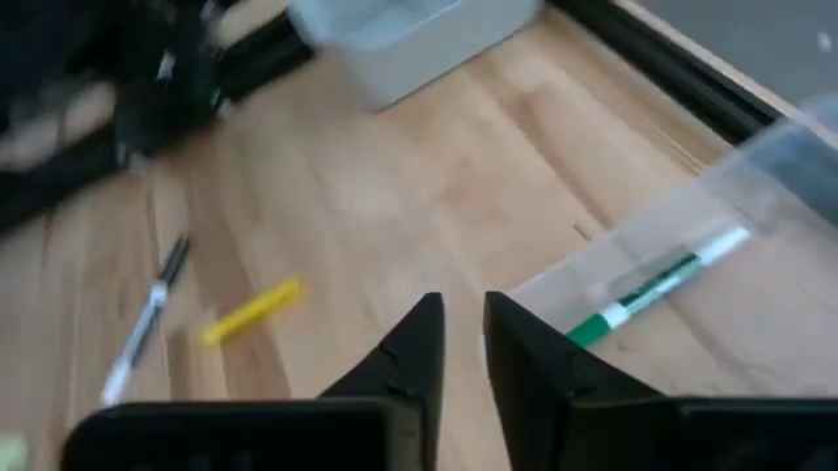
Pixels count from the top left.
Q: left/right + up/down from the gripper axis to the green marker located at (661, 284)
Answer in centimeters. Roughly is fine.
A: right: 11 cm; down: 5 cm
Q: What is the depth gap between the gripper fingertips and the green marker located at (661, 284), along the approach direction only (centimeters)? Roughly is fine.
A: 10 cm
